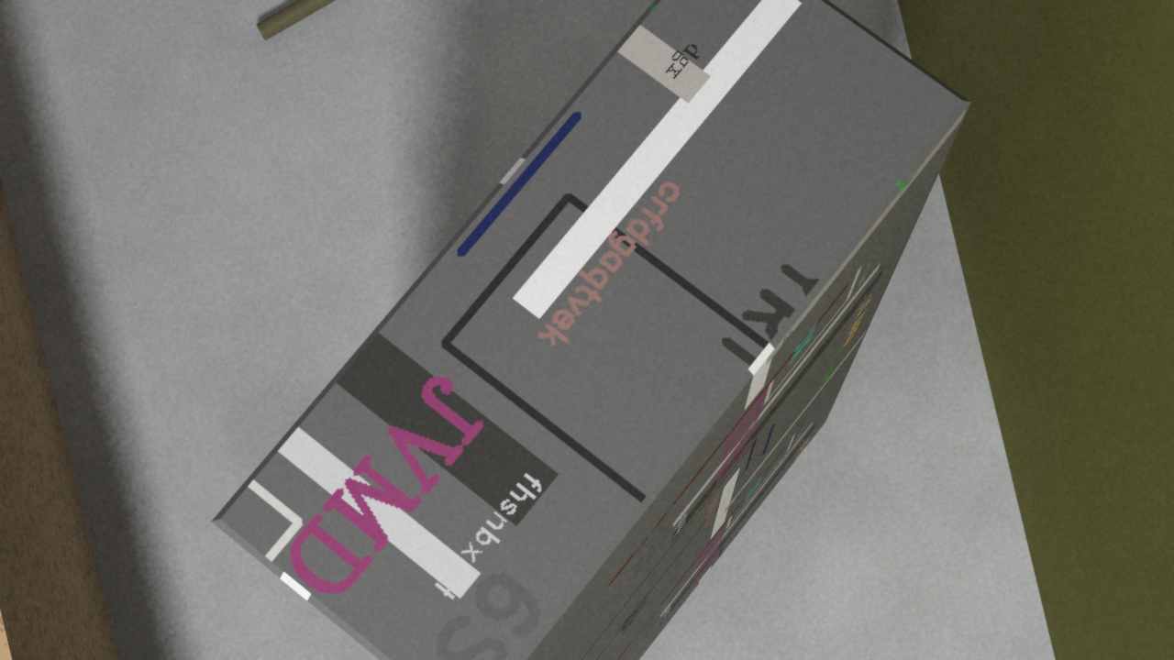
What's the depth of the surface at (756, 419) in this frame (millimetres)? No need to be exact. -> 255
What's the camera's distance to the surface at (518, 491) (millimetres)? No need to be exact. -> 213
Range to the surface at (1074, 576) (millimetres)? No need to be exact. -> 350
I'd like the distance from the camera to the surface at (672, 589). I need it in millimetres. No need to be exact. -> 329
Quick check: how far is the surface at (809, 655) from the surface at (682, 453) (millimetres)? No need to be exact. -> 173
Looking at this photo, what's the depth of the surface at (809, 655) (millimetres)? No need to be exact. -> 377
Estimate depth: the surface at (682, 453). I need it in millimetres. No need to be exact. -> 214
